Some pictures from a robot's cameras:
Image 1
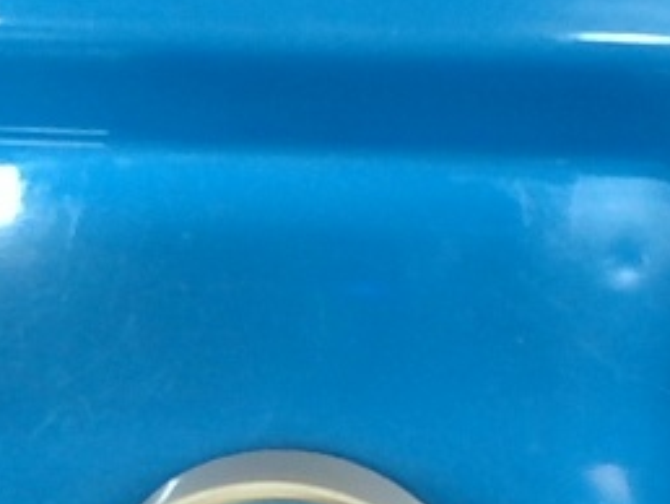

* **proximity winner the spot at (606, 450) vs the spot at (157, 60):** the spot at (157, 60)
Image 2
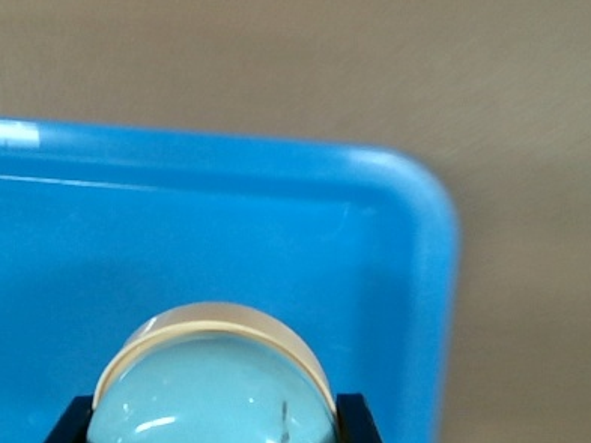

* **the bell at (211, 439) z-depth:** 12 centimetres
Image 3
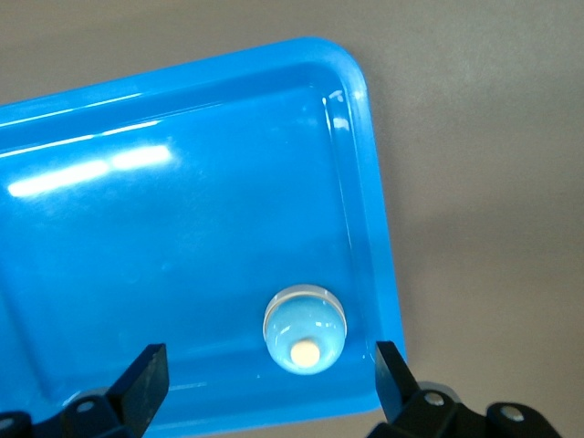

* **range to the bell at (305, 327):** 24 centimetres
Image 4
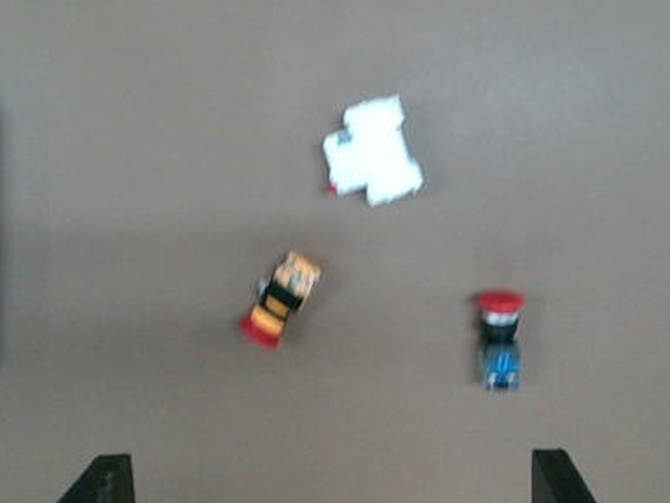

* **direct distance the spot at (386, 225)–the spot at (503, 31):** 19 centimetres
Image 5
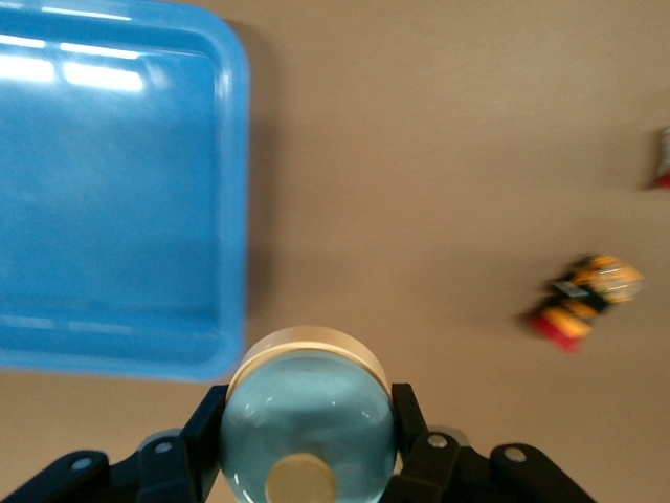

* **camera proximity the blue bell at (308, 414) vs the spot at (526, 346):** the blue bell at (308, 414)
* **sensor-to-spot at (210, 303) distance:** 33 centimetres
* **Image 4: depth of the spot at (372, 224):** 58 centimetres
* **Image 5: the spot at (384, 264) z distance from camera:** 32 centimetres
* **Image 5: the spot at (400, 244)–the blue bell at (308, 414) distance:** 21 centimetres
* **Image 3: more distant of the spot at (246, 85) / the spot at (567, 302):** the spot at (567, 302)
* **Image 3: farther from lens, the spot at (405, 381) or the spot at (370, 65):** the spot at (370, 65)
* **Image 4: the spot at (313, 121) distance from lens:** 57 centimetres
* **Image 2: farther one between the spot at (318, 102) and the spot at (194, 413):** the spot at (318, 102)
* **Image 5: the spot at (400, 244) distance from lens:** 32 centimetres
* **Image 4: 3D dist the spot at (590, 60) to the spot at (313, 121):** 24 centimetres
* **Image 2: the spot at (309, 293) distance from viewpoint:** 25 centimetres
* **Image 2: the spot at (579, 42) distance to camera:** 24 centimetres
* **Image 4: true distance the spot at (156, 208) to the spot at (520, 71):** 33 centimetres
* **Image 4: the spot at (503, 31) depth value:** 55 centimetres
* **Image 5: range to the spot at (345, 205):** 31 centimetres
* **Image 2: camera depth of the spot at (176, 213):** 24 centimetres
